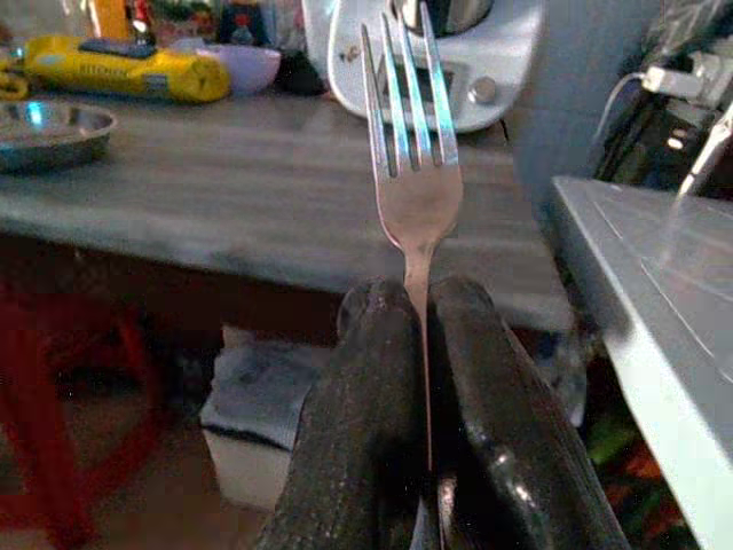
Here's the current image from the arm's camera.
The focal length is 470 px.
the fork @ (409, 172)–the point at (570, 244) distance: 38.4 cm
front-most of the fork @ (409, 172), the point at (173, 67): The fork @ (409, 172)
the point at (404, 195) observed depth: 12.3 cm
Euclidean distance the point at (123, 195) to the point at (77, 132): 15.5 cm
